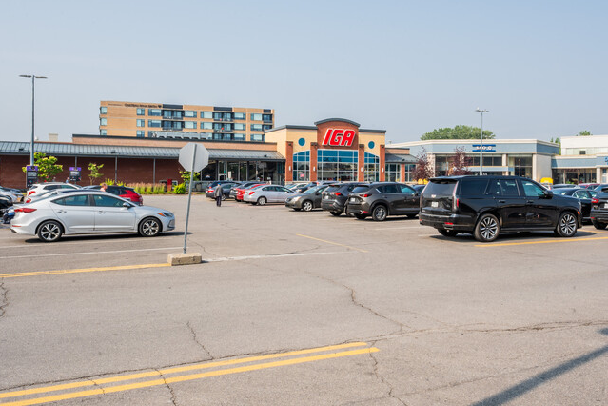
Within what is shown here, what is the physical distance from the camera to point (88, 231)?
17.1 m

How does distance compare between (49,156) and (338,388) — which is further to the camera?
(49,156)

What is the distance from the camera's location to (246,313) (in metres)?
7.62

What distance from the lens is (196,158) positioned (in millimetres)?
12875

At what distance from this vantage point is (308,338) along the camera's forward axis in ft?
20.9

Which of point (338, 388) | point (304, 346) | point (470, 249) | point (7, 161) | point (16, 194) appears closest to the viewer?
point (338, 388)

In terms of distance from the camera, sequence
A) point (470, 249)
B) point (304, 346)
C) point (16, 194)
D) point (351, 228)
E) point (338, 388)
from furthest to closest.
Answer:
point (16, 194), point (351, 228), point (470, 249), point (304, 346), point (338, 388)

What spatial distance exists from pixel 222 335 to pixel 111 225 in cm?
1191

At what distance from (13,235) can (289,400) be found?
666 inches

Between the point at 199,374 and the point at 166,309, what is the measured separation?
2770 mm

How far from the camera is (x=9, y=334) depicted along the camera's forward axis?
674 cm

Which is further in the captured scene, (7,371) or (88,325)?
(88,325)

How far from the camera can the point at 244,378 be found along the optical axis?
5.14 metres

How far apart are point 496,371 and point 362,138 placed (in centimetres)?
6618

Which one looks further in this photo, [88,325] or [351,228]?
[351,228]

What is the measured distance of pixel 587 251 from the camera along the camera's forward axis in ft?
44.5

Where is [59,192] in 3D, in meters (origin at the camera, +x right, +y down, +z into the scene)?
(-8.18, -0.39, 19.51)

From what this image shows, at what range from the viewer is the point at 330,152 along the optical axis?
68.7 meters

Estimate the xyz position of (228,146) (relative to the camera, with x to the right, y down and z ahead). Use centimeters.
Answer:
(-891, -680, 6771)

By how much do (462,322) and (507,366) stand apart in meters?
1.64

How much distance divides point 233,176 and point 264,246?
52243 millimetres

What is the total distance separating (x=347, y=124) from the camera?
6840 centimetres

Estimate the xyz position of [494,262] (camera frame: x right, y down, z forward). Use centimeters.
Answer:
(406, 127, 1182)
